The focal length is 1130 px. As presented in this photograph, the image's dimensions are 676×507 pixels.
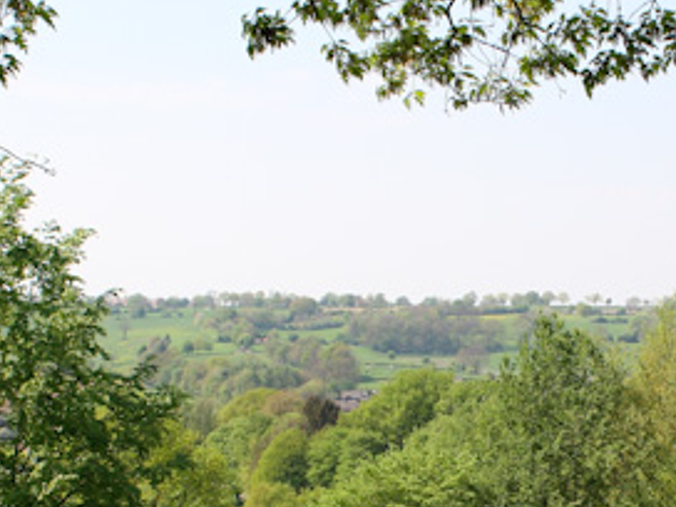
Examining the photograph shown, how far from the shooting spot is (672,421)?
33.7 m

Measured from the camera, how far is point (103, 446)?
78.1 ft

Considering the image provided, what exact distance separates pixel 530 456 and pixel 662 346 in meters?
5.57

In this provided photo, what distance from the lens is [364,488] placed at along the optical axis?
3650 centimetres

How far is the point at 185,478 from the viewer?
38.3 metres

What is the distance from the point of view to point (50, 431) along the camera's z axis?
23.8 m

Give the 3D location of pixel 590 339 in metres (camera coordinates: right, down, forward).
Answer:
(8.24, 2.78, 36.26)

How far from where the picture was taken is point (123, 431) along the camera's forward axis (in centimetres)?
2444

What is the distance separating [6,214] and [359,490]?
15.7 meters

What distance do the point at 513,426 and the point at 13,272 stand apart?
55.3 feet

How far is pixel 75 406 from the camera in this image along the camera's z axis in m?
23.8

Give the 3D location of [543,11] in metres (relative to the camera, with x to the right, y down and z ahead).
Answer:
(1.54, -1.79, 8.53)

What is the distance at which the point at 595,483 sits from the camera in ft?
113

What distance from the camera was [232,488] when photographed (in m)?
40.8

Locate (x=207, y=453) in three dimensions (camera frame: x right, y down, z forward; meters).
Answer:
(-4.75, 7.42, 42.19)
